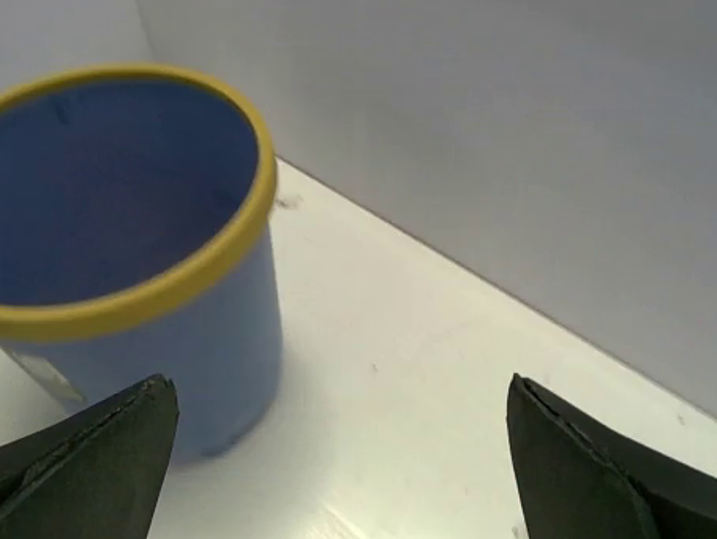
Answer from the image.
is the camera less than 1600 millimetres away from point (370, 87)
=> Yep
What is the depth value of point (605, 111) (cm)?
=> 48.6
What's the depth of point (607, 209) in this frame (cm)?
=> 53.5
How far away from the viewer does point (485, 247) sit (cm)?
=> 66.8
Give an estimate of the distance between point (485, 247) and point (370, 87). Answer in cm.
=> 20.5
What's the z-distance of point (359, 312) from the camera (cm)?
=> 67.6
